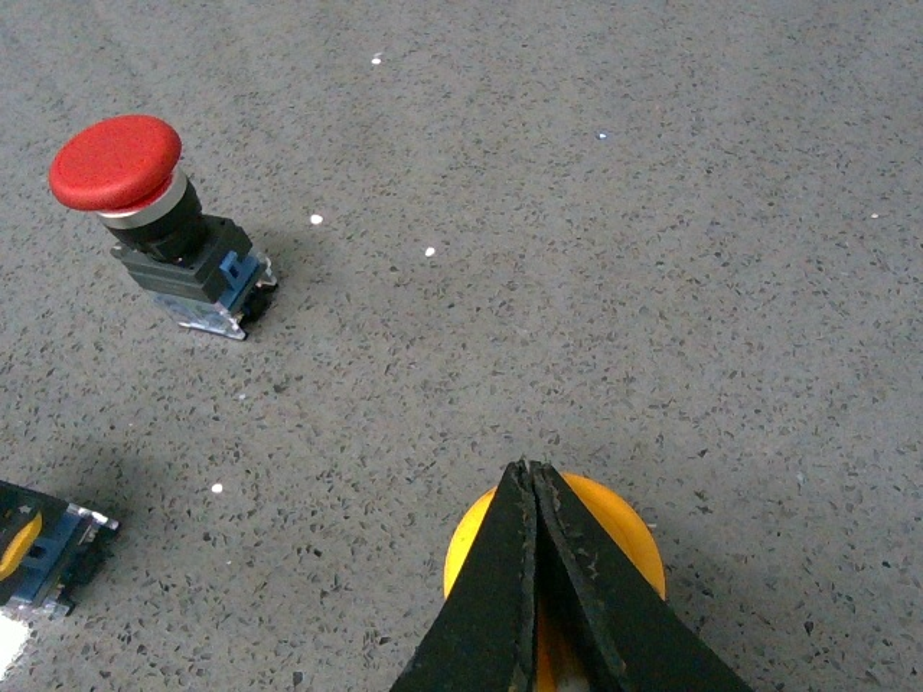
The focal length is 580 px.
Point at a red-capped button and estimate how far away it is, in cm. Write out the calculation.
Pixel: (123, 159)
Edge pixels: (50, 176), (181, 150)
Span in the image = √((181 − 50)² + (176 − 150)²) = 134 px
True span ≈ 3.8 cm
Depth = focal length × true span ÷ span in the image = 580 × 3.8 ÷ 134 = 16.4 cm
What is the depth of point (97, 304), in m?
0.243
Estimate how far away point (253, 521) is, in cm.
18.8
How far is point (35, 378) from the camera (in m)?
0.226
